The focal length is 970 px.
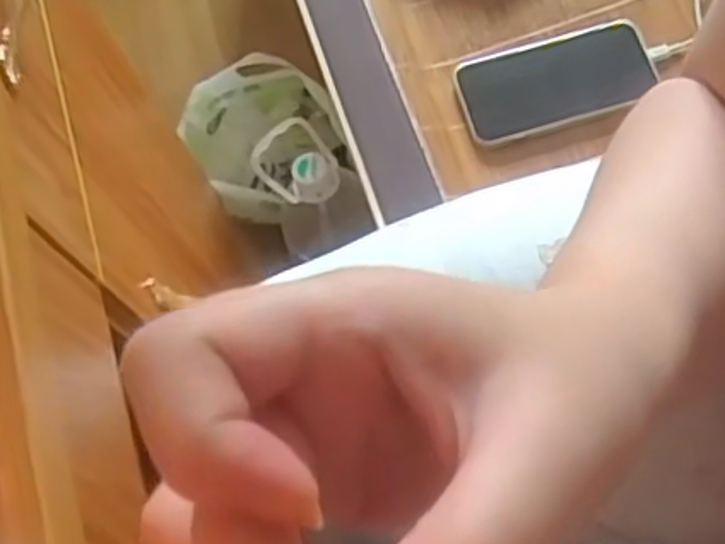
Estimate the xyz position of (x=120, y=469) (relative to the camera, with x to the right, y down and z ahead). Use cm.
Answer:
(-10.8, 8.9, 45.9)

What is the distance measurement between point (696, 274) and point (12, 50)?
1.187 ft

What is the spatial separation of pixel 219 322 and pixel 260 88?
35.25 inches

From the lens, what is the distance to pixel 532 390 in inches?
7.47

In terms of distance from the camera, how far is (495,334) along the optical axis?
0.196 m

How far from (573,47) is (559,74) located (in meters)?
0.028

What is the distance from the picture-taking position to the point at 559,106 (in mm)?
697

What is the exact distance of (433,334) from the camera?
19.3cm

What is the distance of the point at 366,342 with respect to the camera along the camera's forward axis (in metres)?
0.192

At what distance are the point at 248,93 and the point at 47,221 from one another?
596mm

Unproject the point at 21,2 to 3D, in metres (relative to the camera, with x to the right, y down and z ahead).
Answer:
(-0.177, -0.142, 0.525)

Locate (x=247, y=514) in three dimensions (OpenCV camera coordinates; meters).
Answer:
(-0.020, 0.042, 0.175)

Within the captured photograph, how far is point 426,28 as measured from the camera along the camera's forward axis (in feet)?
2.420

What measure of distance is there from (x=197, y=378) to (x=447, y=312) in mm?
53

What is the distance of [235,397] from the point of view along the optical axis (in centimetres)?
17.5

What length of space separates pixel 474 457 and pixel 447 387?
0.018 metres

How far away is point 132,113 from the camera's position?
860 mm

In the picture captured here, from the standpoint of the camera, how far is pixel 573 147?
2.287ft
